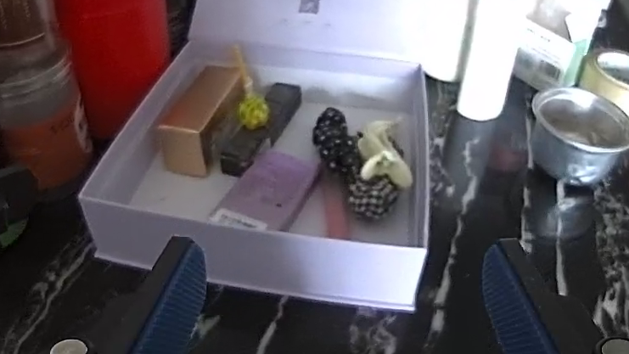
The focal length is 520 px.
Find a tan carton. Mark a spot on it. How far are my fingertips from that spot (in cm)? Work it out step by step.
Where the fingertips would meet: at (348, 251), depth: about 12.9 cm
Tan carton: at (199, 122), depth: about 38.9 cm
Forward = object depth - fingertip depth = 38.9 - 12.9 = 26.0 cm
Right of the fingertips: about -11.1 cm
Down from the fingertips: about -2.5 cm
Distance = sqrt(forward^2 + right^2 + down^2) = sqrt(26.0^2 + (-11.1)^2 + (-2.5)^2) = 28.4 cm
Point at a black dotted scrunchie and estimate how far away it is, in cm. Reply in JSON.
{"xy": [348, 148], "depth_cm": 39.2}
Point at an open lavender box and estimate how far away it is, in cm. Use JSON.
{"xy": [263, 266], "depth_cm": 31.0}
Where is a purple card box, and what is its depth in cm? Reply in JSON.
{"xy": [272, 190], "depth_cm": 37.5}
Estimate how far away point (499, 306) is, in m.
0.106
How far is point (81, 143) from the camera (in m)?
0.377
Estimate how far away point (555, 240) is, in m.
0.372
